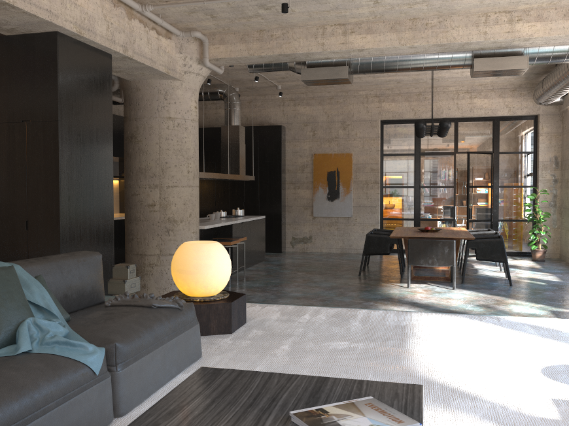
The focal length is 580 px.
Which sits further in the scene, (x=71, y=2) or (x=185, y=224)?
(x=185, y=224)

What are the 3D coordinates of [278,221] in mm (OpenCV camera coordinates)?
(-134, 209, 13717)

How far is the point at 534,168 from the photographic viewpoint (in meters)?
13.0

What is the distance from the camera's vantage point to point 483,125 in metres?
13.2

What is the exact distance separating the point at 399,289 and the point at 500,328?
4414mm

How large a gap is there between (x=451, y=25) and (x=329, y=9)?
1.55m

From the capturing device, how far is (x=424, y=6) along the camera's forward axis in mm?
6850

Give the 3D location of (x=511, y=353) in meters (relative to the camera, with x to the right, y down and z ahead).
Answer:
(1.45, 0.90, 3.76)

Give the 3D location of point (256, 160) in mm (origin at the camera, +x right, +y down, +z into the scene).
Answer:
(-679, -1254, 13785)

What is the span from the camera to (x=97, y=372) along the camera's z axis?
96.6 inches

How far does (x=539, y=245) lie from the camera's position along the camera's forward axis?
12.2m

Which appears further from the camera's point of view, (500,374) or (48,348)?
(500,374)

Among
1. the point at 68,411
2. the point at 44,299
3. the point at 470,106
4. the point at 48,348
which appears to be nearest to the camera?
the point at 68,411

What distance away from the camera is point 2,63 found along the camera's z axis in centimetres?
558

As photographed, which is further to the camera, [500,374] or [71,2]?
[71,2]

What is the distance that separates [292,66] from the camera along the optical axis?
28.2ft

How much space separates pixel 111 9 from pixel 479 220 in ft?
31.2

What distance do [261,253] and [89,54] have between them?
6.73 metres

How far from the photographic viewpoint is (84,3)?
18.4 ft

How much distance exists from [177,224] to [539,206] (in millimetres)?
8464

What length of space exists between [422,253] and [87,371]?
7140 mm

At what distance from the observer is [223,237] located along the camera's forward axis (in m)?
9.77

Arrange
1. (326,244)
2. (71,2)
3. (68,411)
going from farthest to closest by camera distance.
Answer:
(326,244) → (71,2) → (68,411)
